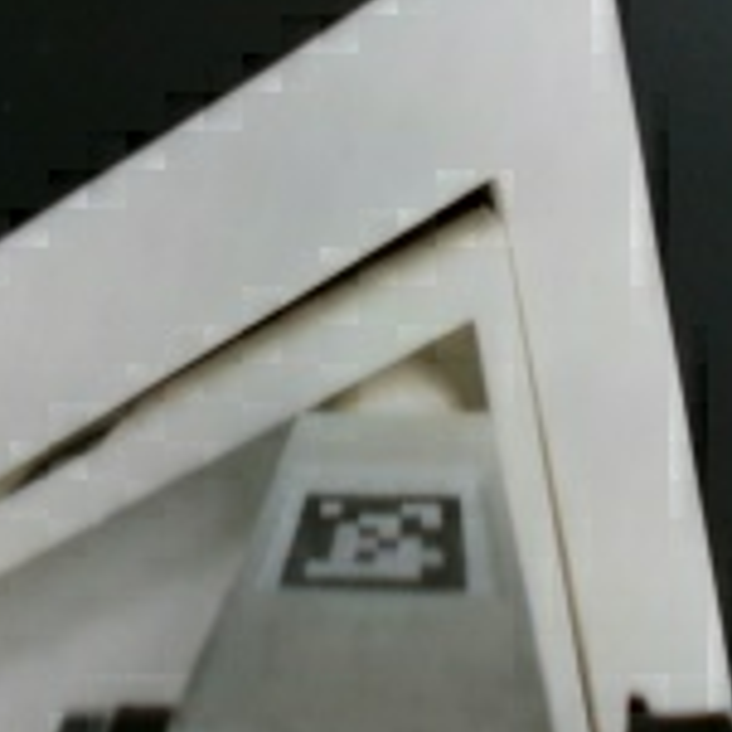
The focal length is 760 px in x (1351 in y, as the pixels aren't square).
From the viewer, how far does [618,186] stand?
11.1cm

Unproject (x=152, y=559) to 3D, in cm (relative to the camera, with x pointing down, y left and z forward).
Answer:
(2.1, 4.2, 15.0)

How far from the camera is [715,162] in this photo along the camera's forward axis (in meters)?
0.14

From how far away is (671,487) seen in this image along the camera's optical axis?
0.376 ft

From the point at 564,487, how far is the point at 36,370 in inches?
3.24

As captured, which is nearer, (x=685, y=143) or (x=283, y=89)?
(x=283, y=89)

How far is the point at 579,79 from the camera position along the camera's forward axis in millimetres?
110

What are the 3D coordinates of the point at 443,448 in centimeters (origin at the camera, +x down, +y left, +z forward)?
(0.6, -1.0, 10.2)

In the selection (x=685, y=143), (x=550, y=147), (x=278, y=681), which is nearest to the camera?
(x=278, y=681)

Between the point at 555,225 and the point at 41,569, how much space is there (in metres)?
0.11

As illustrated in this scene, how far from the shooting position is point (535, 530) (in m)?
0.12

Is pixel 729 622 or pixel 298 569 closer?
pixel 298 569

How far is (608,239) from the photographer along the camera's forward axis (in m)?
0.11

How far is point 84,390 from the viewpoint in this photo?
0.12 m

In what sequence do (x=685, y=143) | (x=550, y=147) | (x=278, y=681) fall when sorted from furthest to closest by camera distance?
(x=685, y=143) > (x=550, y=147) > (x=278, y=681)

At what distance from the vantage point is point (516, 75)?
4.34 inches

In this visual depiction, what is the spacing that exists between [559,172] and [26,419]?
0.278 ft

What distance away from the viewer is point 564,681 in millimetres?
119

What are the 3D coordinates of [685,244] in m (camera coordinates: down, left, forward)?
(-0.012, -0.058, 0.138)

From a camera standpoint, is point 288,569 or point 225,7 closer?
point 288,569
